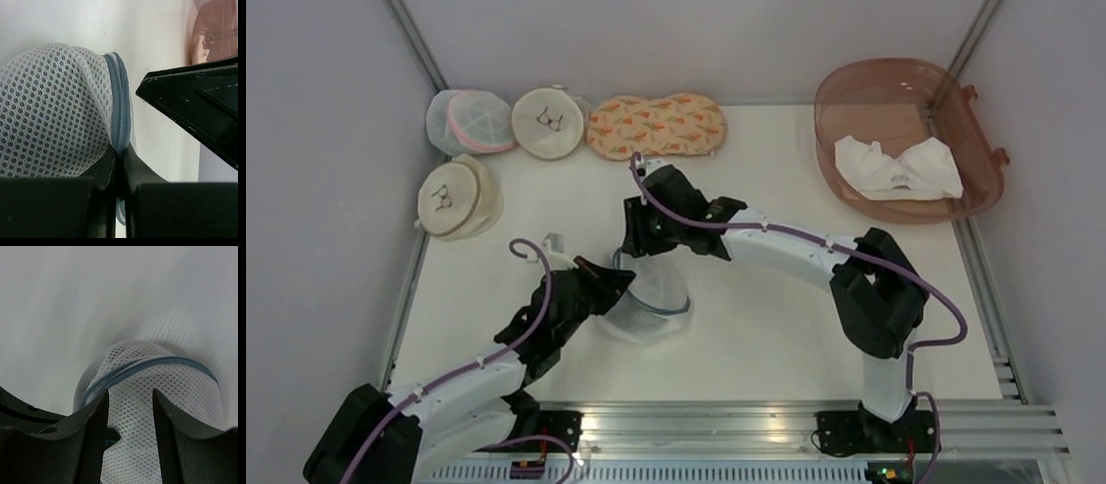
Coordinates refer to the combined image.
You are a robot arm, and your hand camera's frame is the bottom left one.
- What distance separates the point at 162,406 from the camera, in inches?
= 4.1
- What distance separates the point at 190,404 from the camera, in inches?
= 6.6
- What distance separates the point at 163,440 from the camera, in inches?
= 3.7
- What distance separates the point at 57,299 from the camera, in inches?
= 12.5
